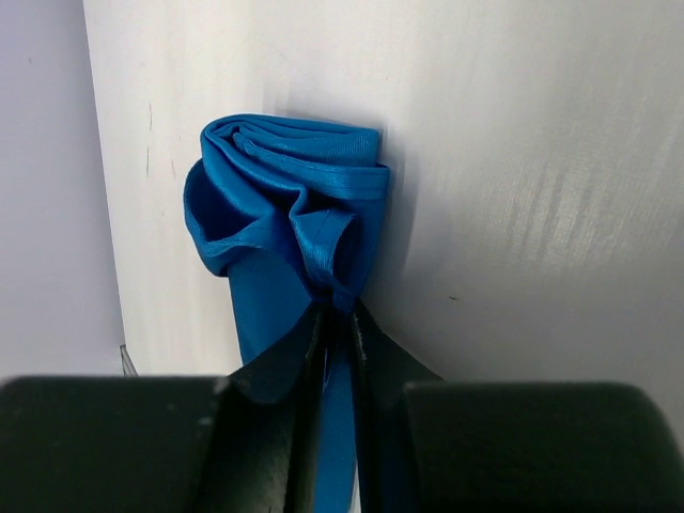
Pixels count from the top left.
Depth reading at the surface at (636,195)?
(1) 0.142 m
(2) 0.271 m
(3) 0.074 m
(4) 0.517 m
(3)
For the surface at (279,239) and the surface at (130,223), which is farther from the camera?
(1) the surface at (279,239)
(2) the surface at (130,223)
(2)
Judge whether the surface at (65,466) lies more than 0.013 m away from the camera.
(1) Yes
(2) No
(1)
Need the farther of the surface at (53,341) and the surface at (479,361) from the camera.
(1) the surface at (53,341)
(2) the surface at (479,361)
(1)
